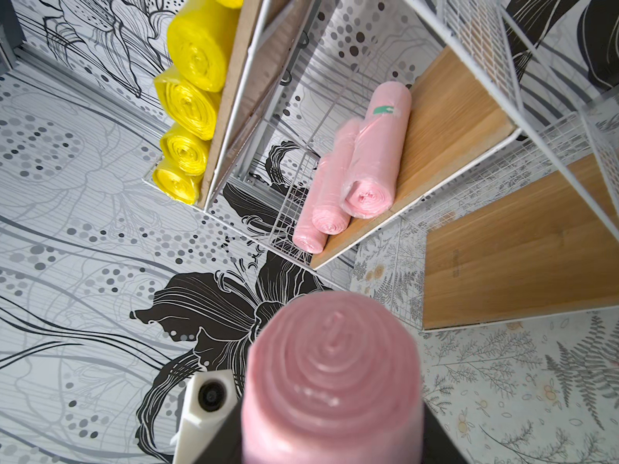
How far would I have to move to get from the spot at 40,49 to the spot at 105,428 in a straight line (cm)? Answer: 77.0 cm.
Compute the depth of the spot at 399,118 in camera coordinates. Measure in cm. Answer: 26.9 cm.
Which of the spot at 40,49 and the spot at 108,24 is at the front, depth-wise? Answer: The spot at 108,24.
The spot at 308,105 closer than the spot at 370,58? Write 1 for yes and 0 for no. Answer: 0
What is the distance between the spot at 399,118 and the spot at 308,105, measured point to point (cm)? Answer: 33.0 cm.
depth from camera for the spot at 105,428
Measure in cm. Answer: 50.7 cm.
